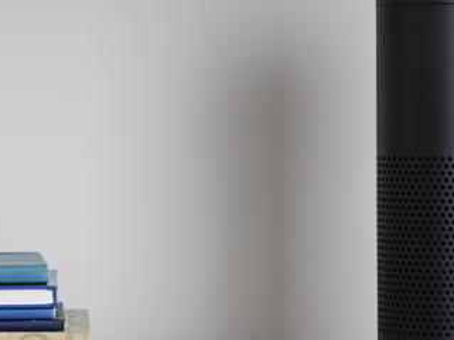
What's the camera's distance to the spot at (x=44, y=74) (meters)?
The spot at (x=44, y=74) is at a depth of 1.40 m.
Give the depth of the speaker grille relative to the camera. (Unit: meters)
The camera is separated from the speaker grille by 1.26 m.
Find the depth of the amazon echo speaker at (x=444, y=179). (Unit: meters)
The camera is separated from the amazon echo speaker at (x=444, y=179) by 1.26 m.
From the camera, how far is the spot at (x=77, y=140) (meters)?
The camera is separated from the spot at (x=77, y=140) by 1.40 m.
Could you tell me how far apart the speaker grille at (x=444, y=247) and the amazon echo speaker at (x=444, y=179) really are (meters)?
Going straight from the speaker grille at (x=444, y=247) to the amazon echo speaker at (x=444, y=179) covers 0.04 m.
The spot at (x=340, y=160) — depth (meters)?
The spot at (x=340, y=160) is at a depth of 1.42 m.
